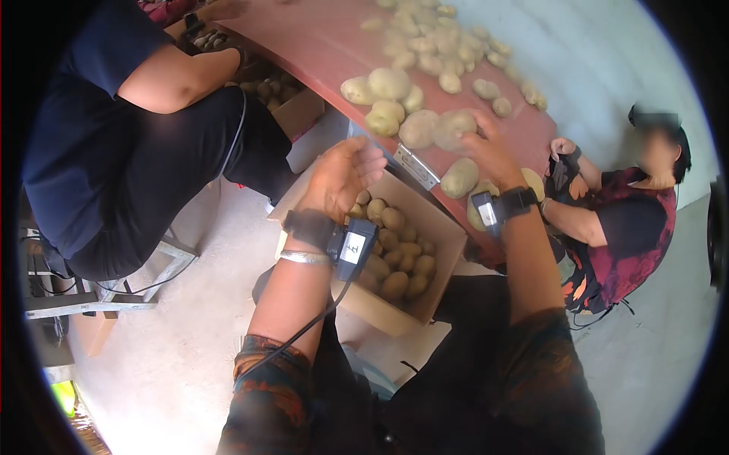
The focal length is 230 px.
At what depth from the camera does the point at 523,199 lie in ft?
0.846

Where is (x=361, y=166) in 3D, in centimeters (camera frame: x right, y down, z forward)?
(-1.5, -9.8, 32.5)

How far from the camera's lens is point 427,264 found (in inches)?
25.60

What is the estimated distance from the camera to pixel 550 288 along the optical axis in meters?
0.227

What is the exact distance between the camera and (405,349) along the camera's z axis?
0.732 m

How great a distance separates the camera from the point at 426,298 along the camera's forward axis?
0.556m

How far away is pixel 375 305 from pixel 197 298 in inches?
23.61

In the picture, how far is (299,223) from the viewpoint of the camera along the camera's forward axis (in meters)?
0.238

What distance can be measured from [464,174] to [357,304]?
36.6 centimetres

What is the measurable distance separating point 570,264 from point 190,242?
116.9 cm

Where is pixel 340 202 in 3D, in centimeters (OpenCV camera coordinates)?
(-3.5, -3.7, 26.2)

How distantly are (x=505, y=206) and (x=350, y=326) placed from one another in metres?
0.600

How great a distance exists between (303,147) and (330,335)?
740 mm

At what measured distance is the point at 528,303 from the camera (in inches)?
9.56

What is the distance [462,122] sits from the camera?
0.904 ft

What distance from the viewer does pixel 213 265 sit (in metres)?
0.649

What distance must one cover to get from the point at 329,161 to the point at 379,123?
0.164m

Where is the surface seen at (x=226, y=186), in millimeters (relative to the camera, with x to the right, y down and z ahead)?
(-527, -176, 721)
